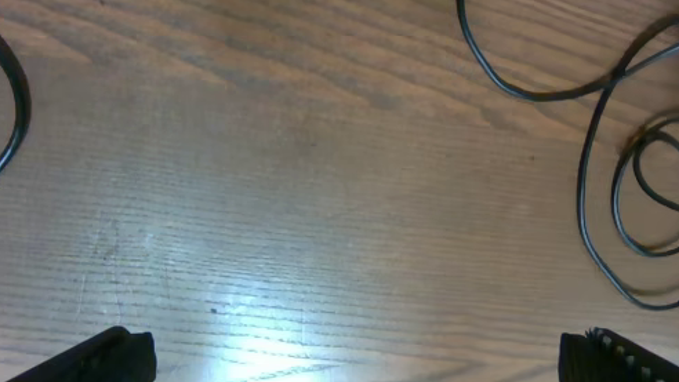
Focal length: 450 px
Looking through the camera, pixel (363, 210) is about 29.7 cm away.
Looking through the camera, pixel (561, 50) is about 30.6 cm away.
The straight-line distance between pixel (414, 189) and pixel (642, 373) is 23.1 cm.
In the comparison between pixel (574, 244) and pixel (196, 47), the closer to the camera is pixel (196, 47).
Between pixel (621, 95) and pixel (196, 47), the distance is 29.8 cm.
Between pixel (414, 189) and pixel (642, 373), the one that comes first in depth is pixel (642, 373).
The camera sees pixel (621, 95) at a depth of 32.3 cm.
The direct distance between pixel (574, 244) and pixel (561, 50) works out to 14.7 cm.
